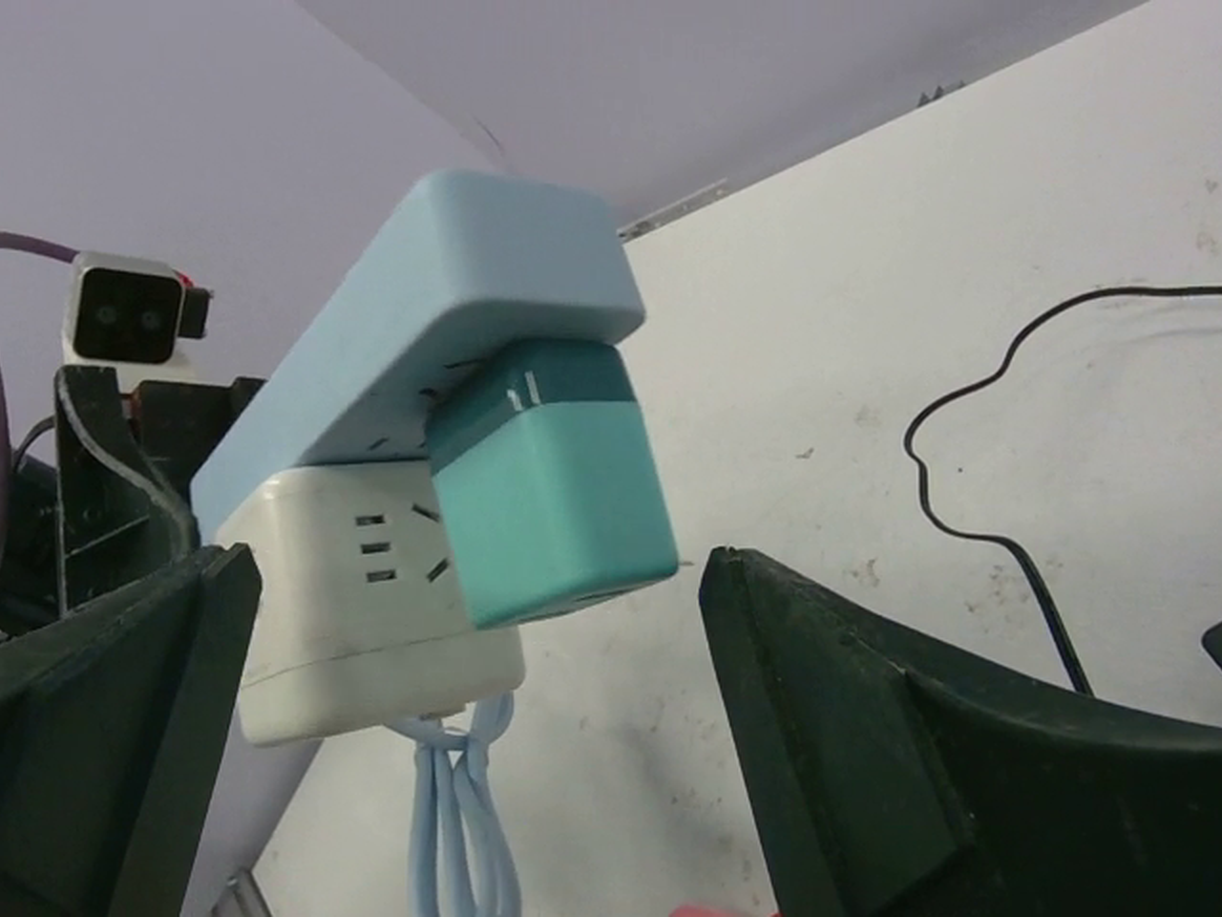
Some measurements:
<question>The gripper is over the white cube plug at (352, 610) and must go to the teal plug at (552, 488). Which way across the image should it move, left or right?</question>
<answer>Right</answer>
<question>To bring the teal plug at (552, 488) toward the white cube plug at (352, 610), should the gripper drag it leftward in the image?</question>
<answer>Yes</answer>
